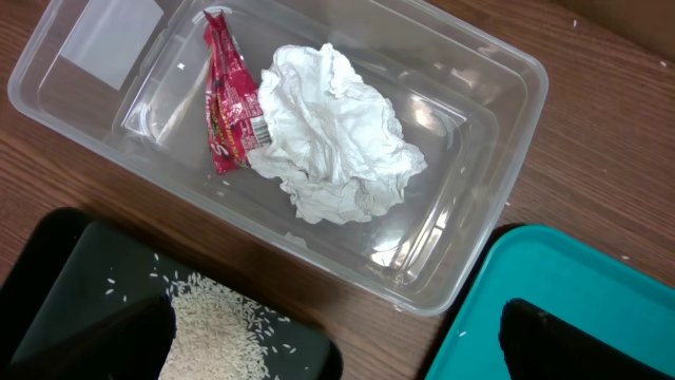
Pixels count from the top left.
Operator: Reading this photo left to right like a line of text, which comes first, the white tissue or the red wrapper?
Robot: the red wrapper
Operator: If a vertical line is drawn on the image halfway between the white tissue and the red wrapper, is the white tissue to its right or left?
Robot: right
